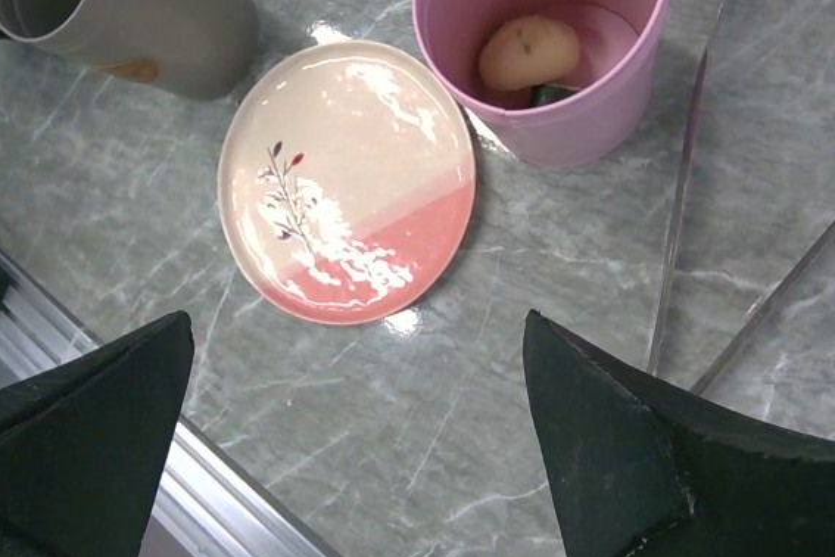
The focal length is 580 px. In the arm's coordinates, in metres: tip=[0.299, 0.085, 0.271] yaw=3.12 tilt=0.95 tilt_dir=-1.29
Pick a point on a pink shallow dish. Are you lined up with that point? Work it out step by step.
Pink shallow dish: pixel (345, 183)
Going straight down, the gripper lands at: (522, 287)
Gap right in the image: about -0.127 m
Gap up in the image: about 0.076 m
Image right, in the arm's axes = (cos(yaw), sin(yaw)) = (cos(3.12), sin(3.12)) = (-1.000, 0.022)
Image up, in the arm's axes = (-sin(yaw), cos(yaw)) = (-0.022, -1.000)
Move = gap right * image right + gap up * image up = -0.127 * (-1.000, 0.022) + 0.076 * (-0.022, -1.000) = (0.125, -0.079) m
New position = tip + move = (0.299, 0.085) + (0.125, -0.079) = (0.424, 0.006) m
Distance to move = sqrt(0.125^2 + (-0.079)^2) = 0.148 m
Lined up (within 0.02 m)? 0.148 >= 0.02, so no
